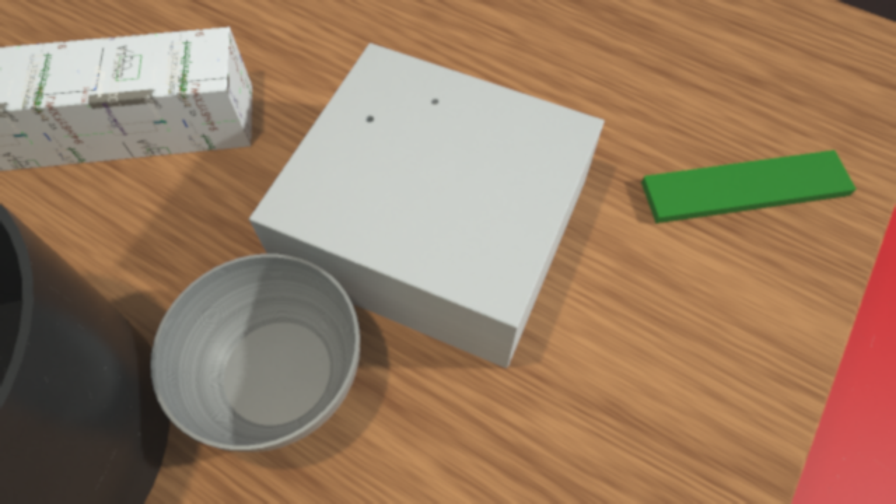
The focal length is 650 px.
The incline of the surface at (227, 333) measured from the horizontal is 50 deg.
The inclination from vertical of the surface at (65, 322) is 0 deg.
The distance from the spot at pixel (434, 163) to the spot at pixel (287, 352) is 13.1 cm.
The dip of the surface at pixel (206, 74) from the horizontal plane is 0 deg.
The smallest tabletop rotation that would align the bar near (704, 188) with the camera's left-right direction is 9 deg.
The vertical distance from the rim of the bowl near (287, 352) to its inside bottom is 4.3 cm.
